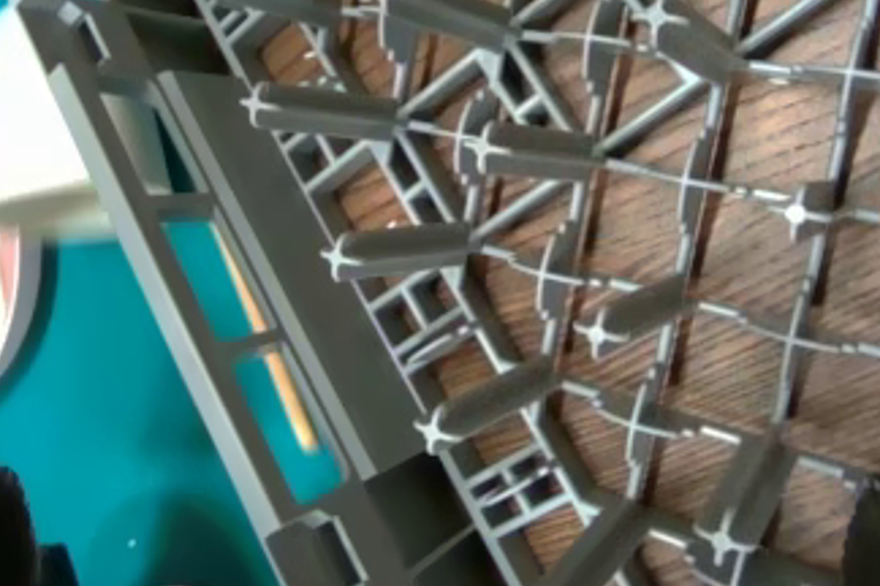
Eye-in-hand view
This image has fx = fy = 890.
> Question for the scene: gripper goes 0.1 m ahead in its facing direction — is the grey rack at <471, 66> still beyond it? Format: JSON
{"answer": true}
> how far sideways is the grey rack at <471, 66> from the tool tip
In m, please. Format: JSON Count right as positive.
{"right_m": 0.011}
